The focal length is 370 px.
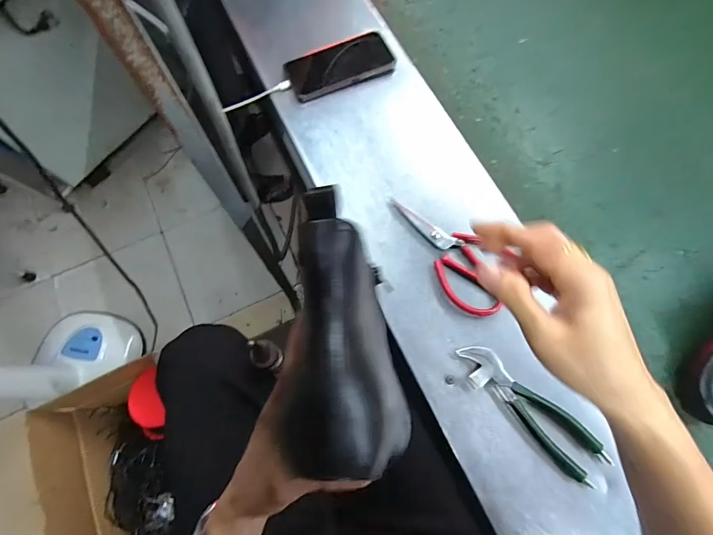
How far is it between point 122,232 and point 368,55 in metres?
1.302

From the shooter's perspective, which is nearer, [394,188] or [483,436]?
[483,436]

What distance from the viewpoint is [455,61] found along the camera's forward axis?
631mm

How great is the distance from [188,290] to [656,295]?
1281 mm

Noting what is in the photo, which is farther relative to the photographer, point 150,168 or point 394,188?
point 150,168

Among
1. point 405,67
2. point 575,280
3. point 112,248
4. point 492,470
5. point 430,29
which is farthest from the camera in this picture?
point 112,248

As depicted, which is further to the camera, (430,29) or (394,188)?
(430,29)

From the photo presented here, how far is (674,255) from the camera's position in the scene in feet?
1.729

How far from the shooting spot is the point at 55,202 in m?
1.332

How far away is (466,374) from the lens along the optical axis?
444 millimetres

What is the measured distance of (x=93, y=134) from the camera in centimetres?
123.9

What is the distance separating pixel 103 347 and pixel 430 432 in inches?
45.88

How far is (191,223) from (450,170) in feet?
3.540

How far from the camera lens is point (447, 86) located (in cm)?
62.0

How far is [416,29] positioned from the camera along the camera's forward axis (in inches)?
26.32

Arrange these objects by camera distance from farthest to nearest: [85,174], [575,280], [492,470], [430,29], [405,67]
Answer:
[85,174] → [430,29] → [405,67] → [492,470] → [575,280]

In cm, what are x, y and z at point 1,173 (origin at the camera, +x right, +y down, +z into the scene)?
(-117.5, -31.0, 121.2)

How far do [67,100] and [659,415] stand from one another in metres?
1.506

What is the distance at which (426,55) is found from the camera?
0.646 meters

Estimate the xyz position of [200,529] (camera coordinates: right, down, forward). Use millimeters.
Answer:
(-117, 196, 274)

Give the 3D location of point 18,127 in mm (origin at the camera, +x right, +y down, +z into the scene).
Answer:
(-966, -400, 1047)

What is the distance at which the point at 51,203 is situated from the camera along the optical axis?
4.320 feet

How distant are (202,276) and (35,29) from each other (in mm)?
792
